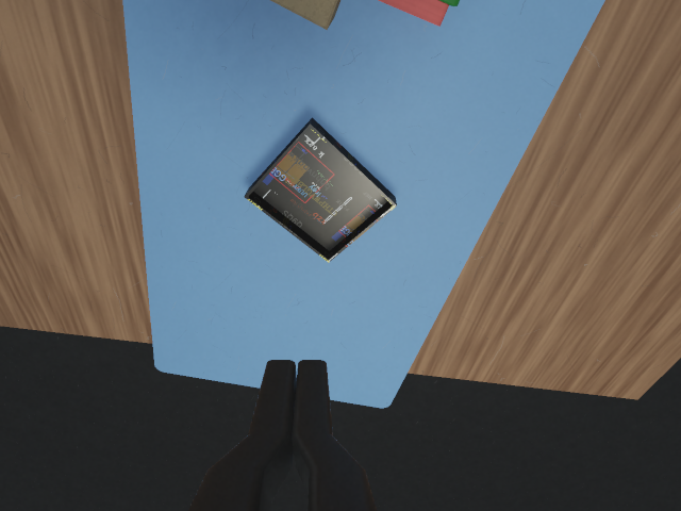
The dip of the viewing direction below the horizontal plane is 54°.
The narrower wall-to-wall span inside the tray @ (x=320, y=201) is 6 cm.
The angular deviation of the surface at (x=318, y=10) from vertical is 90°.
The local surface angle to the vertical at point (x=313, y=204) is 90°.
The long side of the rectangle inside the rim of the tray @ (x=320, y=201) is 6 cm.
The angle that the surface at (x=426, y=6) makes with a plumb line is 90°.
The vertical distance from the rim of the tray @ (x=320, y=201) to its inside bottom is 1 cm.
